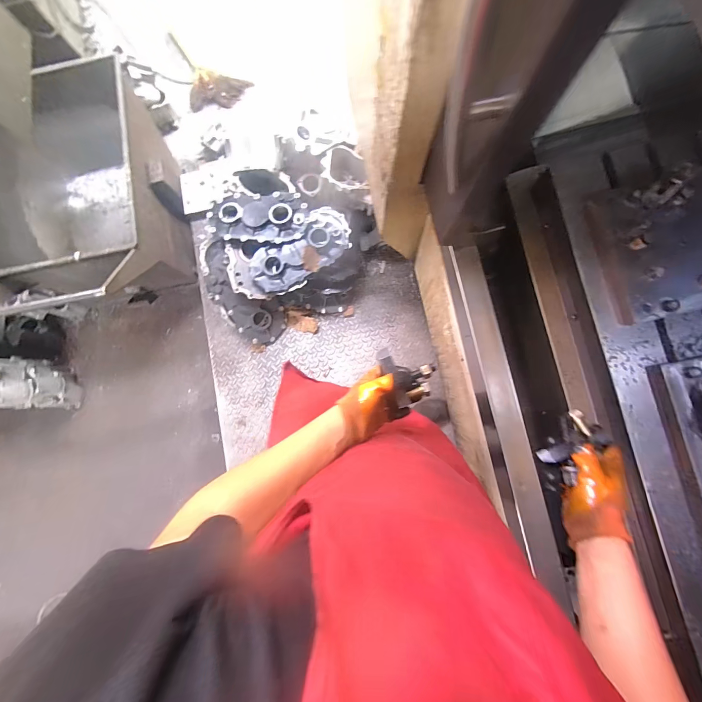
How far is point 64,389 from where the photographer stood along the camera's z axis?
6.049 ft

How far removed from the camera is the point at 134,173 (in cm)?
139.0

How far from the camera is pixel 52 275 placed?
168.5cm

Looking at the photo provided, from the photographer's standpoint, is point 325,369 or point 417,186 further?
point 325,369

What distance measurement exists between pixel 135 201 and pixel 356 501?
5.208ft

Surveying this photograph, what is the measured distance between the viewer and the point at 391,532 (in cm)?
27.0

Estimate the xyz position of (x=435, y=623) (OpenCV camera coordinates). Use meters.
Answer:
(0.053, 0.171, 0.206)

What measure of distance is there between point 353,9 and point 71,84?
4.674 feet

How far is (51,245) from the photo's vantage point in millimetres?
1673

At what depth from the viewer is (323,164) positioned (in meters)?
1.303

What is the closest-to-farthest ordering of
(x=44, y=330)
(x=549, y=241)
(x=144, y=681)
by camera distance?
(x=144, y=681), (x=549, y=241), (x=44, y=330)

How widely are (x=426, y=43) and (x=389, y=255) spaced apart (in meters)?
0.995

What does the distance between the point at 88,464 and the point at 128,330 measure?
2.604ft

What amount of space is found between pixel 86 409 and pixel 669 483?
254.0cm

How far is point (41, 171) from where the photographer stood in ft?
5.018

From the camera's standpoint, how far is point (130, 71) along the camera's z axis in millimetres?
1778

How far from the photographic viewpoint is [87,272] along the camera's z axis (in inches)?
53.52

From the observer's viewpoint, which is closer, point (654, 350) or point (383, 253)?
point (654, 350)

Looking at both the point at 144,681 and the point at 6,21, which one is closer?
the point at 144,681

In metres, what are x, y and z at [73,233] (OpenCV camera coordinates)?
(-1.462, -0.618, 1.736)

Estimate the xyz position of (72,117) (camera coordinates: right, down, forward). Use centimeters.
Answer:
(-132.8, -111.3, 157.1)

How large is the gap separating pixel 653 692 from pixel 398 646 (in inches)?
14.15

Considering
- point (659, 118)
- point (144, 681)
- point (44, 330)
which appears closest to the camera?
point (144, 681)
